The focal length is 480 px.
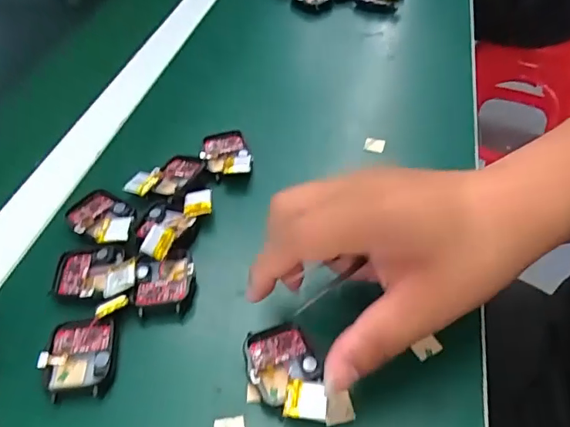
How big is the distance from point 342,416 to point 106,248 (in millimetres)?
180

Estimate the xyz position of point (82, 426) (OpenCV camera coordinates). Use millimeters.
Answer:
(-105, 110, 245)

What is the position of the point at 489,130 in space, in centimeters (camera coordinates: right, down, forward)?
(63.1, -25.5, 149.1)

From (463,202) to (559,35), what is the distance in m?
1.03

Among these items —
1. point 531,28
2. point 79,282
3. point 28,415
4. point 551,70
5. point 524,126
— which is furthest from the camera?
point 524,126

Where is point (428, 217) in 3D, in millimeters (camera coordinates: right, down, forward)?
(66, 2, 222)

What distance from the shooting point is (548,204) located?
229mm

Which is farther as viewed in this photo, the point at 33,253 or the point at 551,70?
the point at 551,70

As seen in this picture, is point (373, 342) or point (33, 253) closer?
point (373, 342)

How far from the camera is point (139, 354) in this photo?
27.2 centimetres

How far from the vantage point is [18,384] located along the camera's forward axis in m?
0.26

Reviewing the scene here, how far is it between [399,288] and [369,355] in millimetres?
34

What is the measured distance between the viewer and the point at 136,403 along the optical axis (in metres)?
0.25

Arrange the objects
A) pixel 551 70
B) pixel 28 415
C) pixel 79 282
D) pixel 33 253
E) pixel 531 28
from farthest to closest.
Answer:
pixel 551 70 → pixel 531 28 → pixel 33 253 → pixel 79 282 → pixel 28 415

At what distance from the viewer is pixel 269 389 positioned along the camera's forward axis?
25.5 cm

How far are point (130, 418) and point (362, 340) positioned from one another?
12.9 cm

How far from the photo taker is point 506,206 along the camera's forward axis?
0.23 m

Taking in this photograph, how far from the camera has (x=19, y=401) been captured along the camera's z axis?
0.25 m

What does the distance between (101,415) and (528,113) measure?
5.190 feet

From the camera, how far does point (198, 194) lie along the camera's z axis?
339 mm

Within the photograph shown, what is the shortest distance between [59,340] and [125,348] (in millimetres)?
37

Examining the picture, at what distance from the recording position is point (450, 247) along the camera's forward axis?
22.1 centimetres
